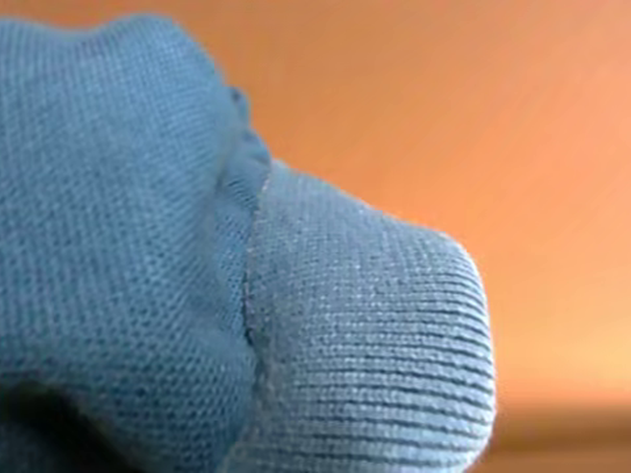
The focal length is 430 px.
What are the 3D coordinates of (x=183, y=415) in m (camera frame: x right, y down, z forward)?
(-0.019, 0.025, 0.059)

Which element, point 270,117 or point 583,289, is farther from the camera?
point 583,289

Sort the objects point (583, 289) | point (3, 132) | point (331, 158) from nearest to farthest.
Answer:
1. point (3, 132)
2. point (331, 158)
3. point (583, 289)

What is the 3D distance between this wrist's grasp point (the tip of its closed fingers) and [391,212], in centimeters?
31.6

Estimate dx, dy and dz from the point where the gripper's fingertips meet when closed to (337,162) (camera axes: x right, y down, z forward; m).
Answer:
(0.022, -0.095, 0.258)

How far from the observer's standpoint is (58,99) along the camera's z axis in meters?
0.061

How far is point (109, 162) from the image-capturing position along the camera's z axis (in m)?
0.060

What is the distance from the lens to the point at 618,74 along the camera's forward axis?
0.299 m

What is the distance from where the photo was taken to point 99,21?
26.3 centimetres

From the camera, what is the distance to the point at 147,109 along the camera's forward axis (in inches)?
2.58

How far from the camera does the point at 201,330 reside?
2.47 inches

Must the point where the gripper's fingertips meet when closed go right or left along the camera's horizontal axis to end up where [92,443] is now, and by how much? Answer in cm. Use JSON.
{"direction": "left", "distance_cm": 2.7}

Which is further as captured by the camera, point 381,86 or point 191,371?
point 381,86

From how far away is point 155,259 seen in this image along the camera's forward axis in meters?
0.060

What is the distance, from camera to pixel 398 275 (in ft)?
0.225

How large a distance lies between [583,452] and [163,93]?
1.071 meters

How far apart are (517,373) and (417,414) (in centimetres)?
69.9

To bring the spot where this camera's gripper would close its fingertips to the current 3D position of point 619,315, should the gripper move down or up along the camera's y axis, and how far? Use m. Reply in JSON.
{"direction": "down", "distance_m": 0.067}

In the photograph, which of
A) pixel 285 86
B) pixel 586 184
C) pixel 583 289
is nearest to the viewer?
pixel 285 86

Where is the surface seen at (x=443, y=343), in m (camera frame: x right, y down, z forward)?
(0.018, 0.015, 0.062)

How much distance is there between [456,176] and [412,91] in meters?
0.095

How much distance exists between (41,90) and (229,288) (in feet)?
0.136

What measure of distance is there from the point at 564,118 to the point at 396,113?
128 mm

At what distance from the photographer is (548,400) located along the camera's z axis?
74.2 centimetres

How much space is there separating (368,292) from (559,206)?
39.6cm

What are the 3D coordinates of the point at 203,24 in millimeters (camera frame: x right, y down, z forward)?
(-72, -135, 268)

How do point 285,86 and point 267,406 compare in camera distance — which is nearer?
point 267,406
